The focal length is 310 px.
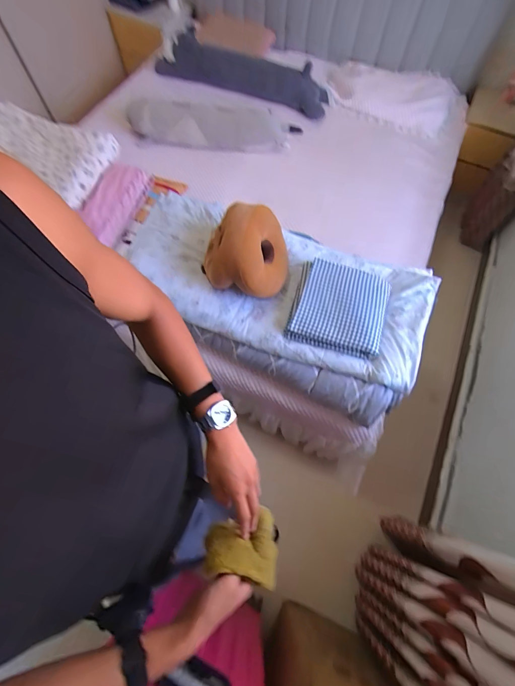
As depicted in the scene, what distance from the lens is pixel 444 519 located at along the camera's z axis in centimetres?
139.8

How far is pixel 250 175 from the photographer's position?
1.614m

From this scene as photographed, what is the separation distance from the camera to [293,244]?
46.44 inches

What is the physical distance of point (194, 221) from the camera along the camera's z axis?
3.777 feet

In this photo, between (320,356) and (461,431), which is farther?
(461,431)

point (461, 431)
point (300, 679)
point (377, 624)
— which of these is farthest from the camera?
point (461, 431)

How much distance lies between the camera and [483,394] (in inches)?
59.31

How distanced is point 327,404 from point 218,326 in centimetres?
47.0

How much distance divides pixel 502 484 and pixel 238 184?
181.0 cm

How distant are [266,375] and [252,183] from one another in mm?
1045

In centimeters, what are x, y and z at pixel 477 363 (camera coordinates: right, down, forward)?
(113.5, 10.8, 161.6)

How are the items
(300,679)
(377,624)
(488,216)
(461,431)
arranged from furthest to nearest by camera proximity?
(488,216) > (461,431) > (377,624) > (300,679)

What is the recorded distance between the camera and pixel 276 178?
5.321 feet

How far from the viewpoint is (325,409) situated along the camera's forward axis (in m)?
1.166

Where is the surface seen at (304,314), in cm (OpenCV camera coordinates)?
(15.8, -9.7, 105.1)

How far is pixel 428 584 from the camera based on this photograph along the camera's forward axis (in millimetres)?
940

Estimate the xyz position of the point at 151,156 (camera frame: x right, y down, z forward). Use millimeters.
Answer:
(-538, -947, 1589)

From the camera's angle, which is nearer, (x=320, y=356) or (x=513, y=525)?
(x=320, y=356)

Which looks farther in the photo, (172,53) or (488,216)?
(488,216)

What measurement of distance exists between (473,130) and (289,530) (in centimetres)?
255.3

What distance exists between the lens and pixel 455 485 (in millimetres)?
1443

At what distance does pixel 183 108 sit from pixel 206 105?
0.114m

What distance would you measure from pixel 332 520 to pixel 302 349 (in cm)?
117.3
